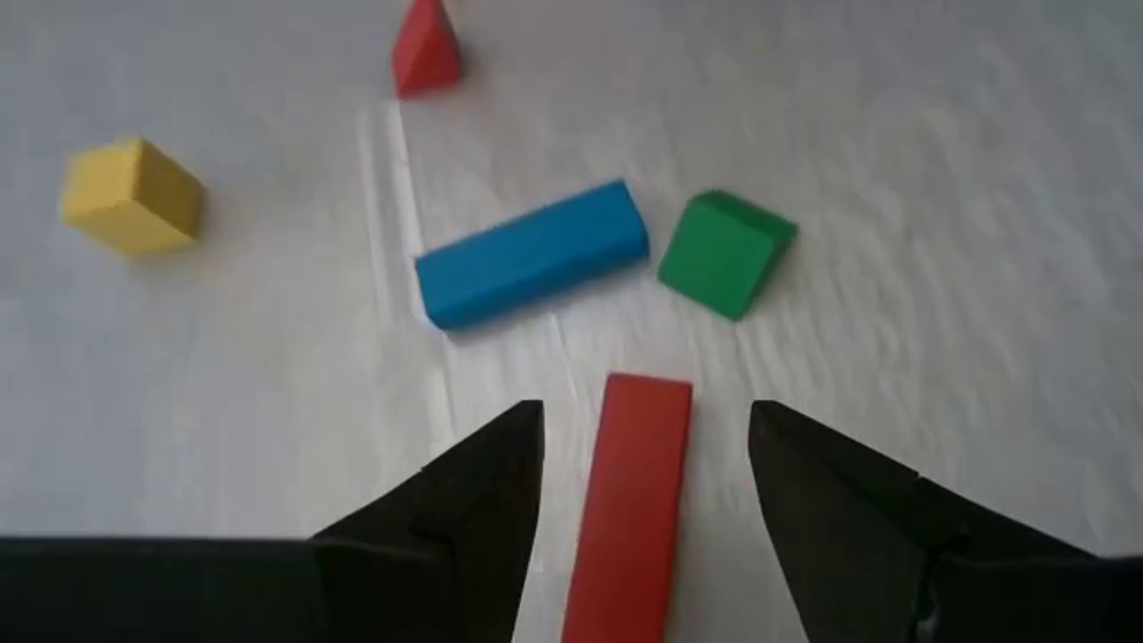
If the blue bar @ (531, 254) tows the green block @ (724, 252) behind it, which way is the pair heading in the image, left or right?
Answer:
left
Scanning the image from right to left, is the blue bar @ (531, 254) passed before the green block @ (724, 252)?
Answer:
no
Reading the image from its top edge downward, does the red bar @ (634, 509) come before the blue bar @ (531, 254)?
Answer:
no
